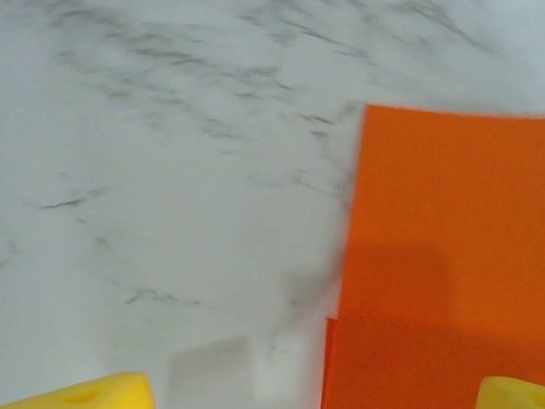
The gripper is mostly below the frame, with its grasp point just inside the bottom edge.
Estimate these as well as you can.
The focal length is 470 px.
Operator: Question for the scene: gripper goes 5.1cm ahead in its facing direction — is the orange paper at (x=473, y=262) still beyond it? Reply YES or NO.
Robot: YES.
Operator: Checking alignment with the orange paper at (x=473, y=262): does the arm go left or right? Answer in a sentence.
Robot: For the orange paper at (x=473, y=262), it's right.
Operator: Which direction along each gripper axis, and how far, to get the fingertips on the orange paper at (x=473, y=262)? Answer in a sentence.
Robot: The gripper should go 6.3cm to the right, 2.4cm down and 9.7cm forward.
